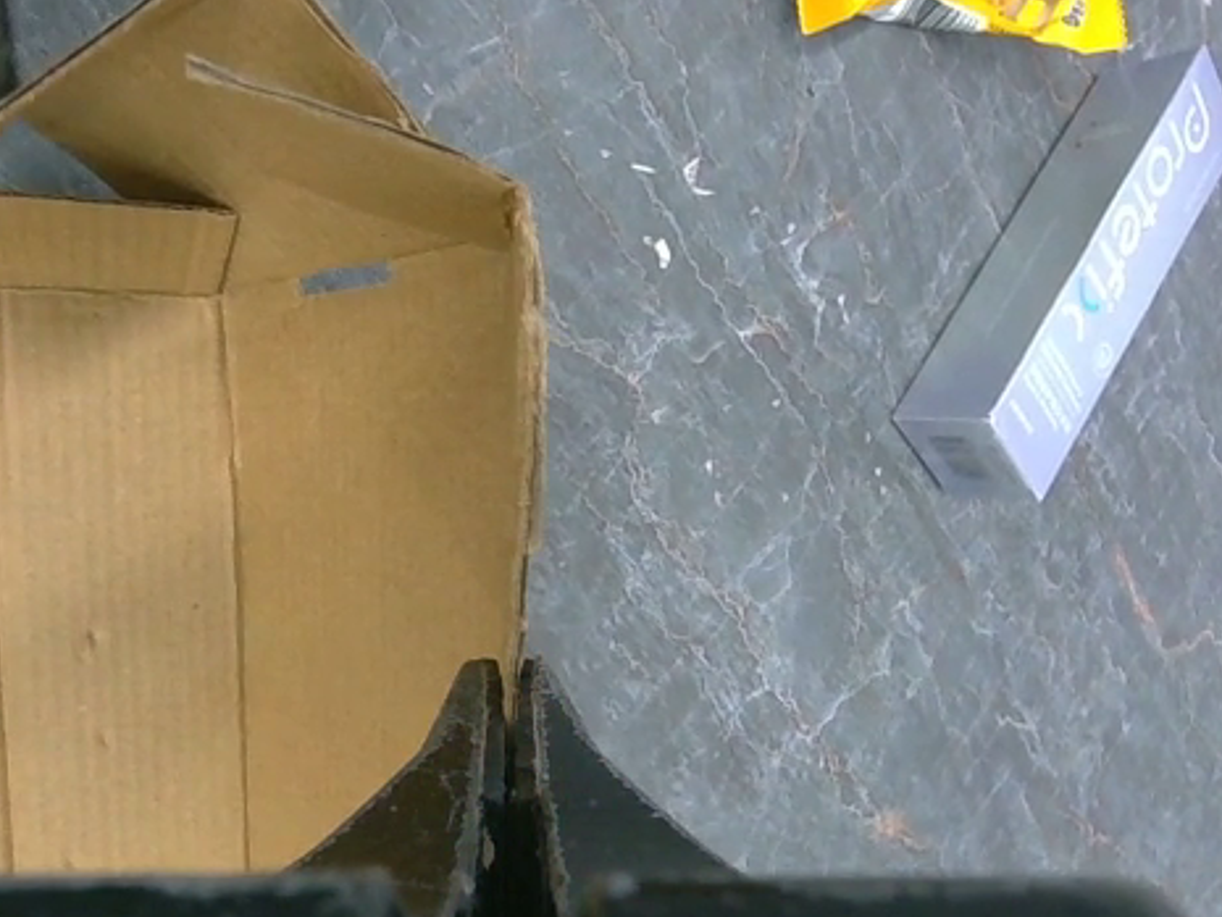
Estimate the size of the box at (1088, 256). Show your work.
Real span ≈ 17.6 cm
Endpoints: (948, 490), (1209, 58)
Apparent span = √((1209 − 948)² + (490 − 58)²) = 505 px
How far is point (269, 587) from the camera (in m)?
0.224
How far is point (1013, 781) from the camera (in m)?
0.425
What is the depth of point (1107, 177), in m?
0.347
